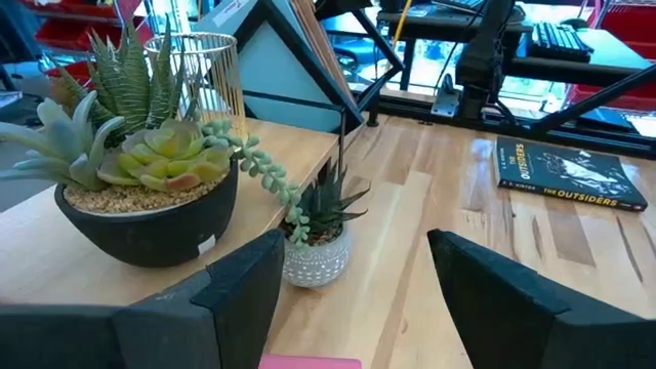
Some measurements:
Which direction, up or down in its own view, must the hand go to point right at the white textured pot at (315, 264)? Down
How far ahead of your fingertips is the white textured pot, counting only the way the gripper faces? 21.7 centimetres
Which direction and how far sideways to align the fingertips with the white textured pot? Left by 2.9 centimetres
